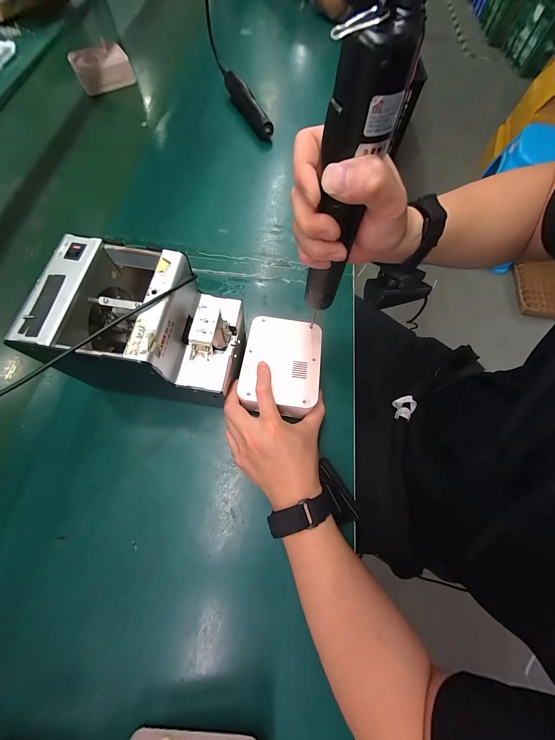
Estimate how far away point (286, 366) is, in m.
0.318
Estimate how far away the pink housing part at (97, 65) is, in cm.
62.2
